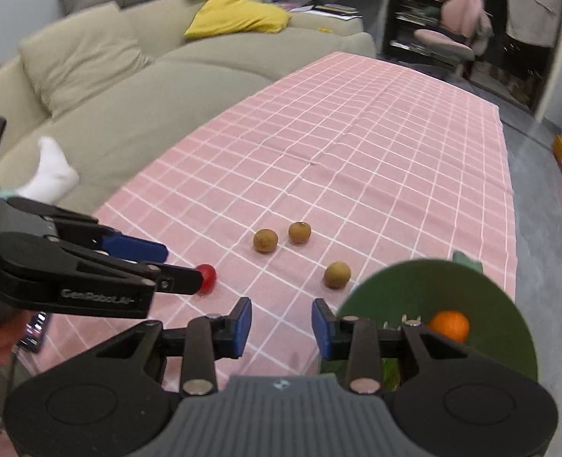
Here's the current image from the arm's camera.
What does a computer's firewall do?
It filters network traffic.

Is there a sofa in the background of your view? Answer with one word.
Yes

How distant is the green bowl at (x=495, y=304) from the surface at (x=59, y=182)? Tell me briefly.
Just about 0.645m.

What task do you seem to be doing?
I seem to be gathering small fruit-like items from the checked tablecloth into the green bowl.

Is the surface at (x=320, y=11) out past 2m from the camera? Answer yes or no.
No.

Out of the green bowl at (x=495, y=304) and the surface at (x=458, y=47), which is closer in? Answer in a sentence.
That's the green bowl at (x=495, y=304).

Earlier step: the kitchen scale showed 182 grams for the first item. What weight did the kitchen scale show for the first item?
The kitchen scale showed 182 grams for the first item.

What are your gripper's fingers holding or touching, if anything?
My gripper's fingers are open and don't appear to be holding anything.

